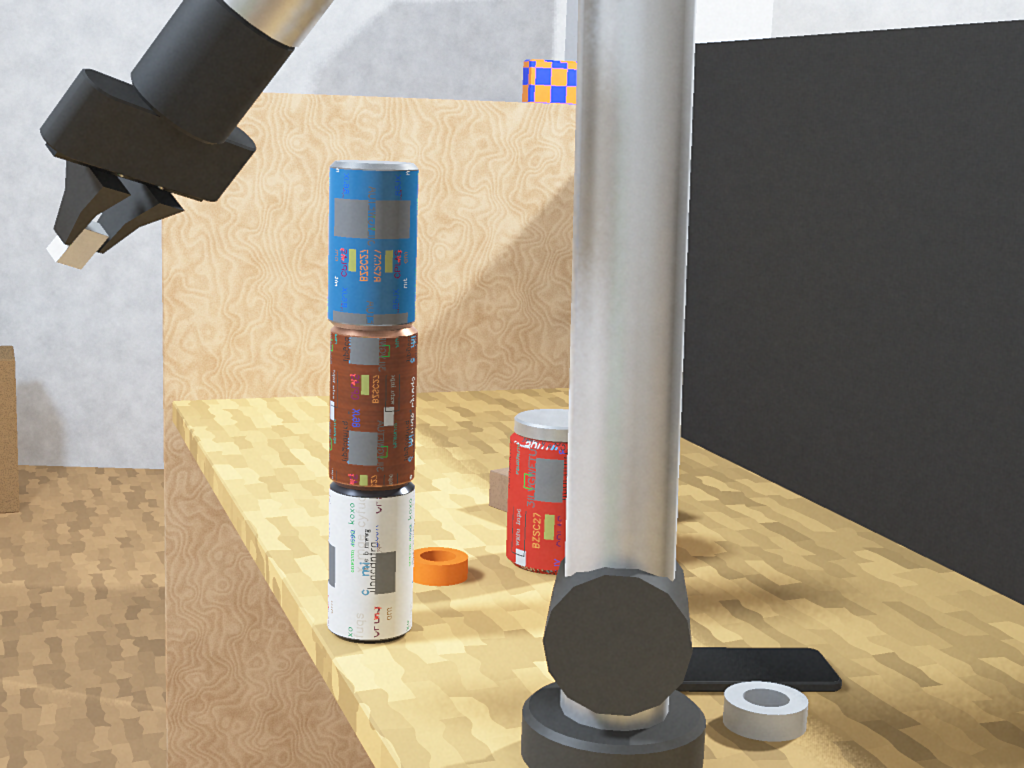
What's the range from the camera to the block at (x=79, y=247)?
88.7 centimeters

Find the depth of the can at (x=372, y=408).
106.8 centimeters

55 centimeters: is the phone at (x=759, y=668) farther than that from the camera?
yes

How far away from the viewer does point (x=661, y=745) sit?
86.8 centimeters

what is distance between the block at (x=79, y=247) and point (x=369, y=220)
22.7 centimeters

